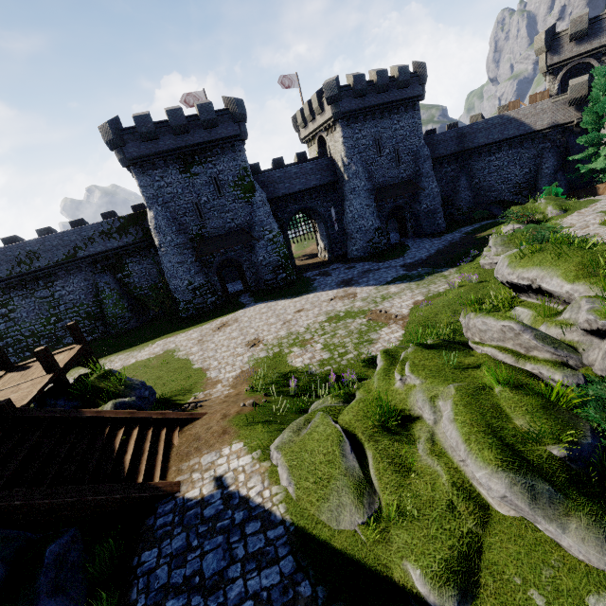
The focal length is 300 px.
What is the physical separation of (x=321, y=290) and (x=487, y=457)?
20969 millimetres

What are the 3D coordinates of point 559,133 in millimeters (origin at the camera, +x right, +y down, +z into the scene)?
(26205, -17292, 31000)

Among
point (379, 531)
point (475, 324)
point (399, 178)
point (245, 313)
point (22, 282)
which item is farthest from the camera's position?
point (399, 178)

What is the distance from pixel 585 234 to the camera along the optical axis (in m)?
15.1

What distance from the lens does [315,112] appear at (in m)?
32.1

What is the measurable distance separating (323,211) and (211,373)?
81.4 feet

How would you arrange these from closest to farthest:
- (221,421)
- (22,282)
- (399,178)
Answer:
1. (221,421)
2. (22,282)
3. (399,178)

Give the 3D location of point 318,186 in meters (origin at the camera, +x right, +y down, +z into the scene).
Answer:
(1.75, -13.07, 33.88)

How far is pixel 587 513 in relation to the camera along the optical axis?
173 inches

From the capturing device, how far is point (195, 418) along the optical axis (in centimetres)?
1015

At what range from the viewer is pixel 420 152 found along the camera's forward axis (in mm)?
33625

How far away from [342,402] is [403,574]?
4.57 metres

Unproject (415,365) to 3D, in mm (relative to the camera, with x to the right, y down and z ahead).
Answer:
(3049, 1685, 8234)

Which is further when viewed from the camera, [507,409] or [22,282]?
[22,282]

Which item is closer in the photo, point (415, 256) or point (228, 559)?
point (228, 559)

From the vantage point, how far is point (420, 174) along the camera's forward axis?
3422cm

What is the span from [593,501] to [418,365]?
161 inches

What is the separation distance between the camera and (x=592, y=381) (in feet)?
21.3

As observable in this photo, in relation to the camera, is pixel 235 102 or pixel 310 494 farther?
pixel 235 102

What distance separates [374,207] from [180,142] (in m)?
19.9

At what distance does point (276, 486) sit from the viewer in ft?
22.1

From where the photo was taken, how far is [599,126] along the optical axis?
26.3m

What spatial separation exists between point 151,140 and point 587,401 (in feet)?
99.9
